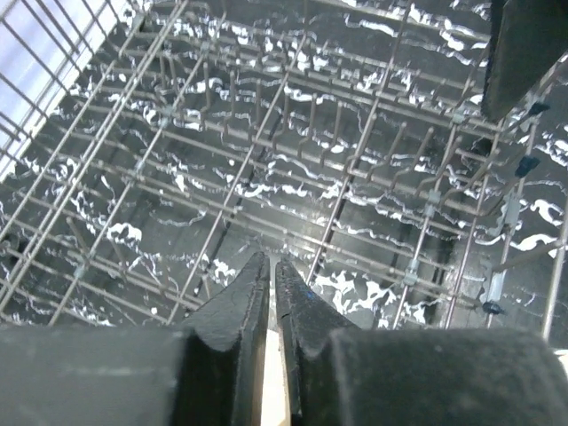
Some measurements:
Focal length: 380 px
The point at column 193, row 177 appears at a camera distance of 450 mm.
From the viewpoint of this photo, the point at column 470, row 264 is 403 mm away.
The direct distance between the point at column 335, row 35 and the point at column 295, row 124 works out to 151 mm.
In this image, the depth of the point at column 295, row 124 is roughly 475 mm.
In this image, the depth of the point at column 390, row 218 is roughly 425 mm.
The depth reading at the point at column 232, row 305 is 92 mm.
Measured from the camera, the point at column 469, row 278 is 398 mm away.
